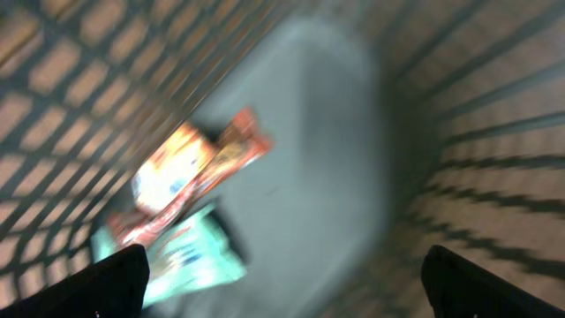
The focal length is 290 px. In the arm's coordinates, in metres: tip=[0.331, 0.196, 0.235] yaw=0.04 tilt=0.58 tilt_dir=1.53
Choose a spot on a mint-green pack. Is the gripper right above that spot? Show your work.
Mint-green pack: pixel (195, 264)
Spot straight below the gripper: (271, 215)
Gap right in the picture ≈ -0.077 m
Gap up in the picture ≈ -0.050 m
Picture right, in the arm's axes = (cos(yaw), sin(yaw)) = (cos(0.04), sin(0.04)) = (0.999, 0.040)
Picture up, in the arm's axes = (-sin(yaw), cos(yaw)) = (-0.040, 0.999)
Move = gap right × picture right + gap up × picture up = -0.077 × (0.999, 0.040) + (-0.050) × (-0.040, 0.999) = (-0.075, -0.053) m
Target = tip + move = (0.331, 0.196) + (-0.075, -0.053) = (0.256, 0.143) m
Length of the move = √((-0.075)² + (-0.053)²) = 0.092 m
Lined up (within 0.02 m)? 0.092 ≥ 0.02, so no
